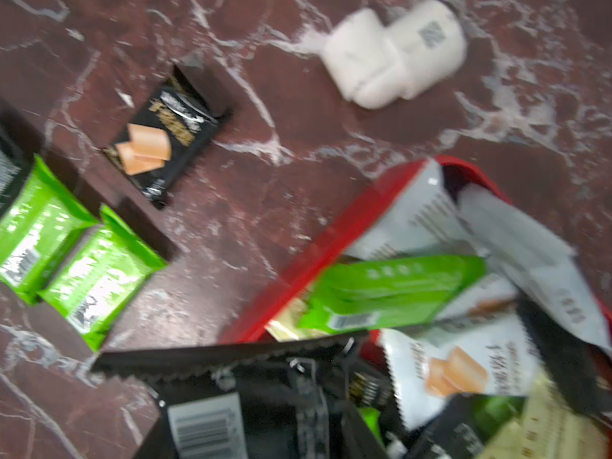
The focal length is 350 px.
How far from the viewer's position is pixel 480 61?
21.9 cm

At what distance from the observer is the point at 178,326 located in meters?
0.227

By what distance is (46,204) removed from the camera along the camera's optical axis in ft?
0.651

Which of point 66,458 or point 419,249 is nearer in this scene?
point 419,249

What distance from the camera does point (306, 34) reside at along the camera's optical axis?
21.1cm

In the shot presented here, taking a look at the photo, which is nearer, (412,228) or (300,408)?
(300,408)

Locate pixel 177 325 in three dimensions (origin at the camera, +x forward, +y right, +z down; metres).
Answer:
(0.227, -0.088, 0.060)

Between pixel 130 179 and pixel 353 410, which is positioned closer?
pixel 353 410

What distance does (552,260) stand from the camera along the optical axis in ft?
0.479

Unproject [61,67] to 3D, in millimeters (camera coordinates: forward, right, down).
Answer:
(203, -159, -98)

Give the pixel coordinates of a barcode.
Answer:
(212, 445)

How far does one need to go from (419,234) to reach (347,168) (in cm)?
6.4

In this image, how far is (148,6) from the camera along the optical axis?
0.664ft

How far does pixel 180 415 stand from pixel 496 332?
18.5 centimetres

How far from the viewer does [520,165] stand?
228 mm

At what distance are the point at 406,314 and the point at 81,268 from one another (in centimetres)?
19.7

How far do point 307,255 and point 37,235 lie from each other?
0.567ft

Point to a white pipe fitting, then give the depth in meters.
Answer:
(395, 56), 0.182 meters

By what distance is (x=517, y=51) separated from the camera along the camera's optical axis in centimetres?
22.0
